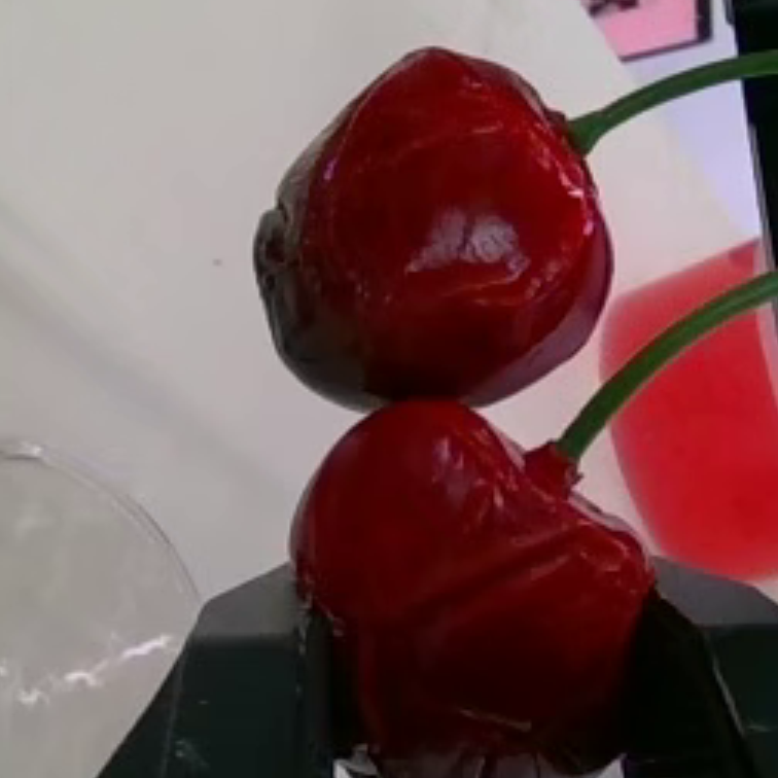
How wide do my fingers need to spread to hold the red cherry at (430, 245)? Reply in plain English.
The red cherry at (430, 245): about 3 centimetres.

